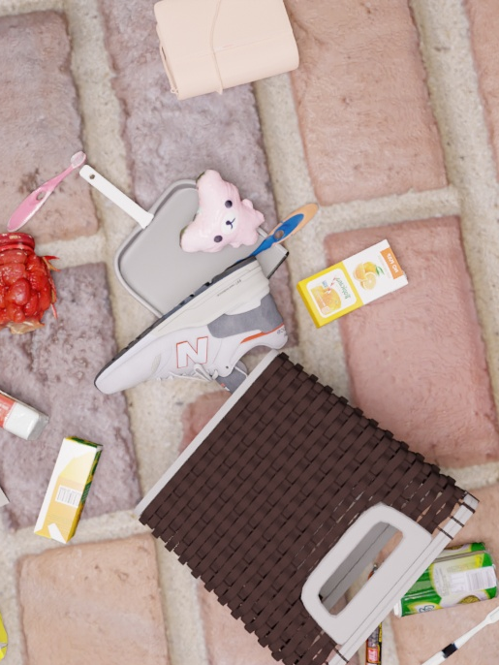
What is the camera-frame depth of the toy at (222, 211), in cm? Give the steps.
Opposite edges: (179, 238), (258, 237)
Physical size parallel to the image plane ≈ 9.3 cm
Apparent size = √((258 - 179)² + (238 - 237)²) = 79 px
Focal length ≈ 890 px
Depth = focal length × physical size / apparent size = 890 × 9.3 / 79 = 104.8 cm
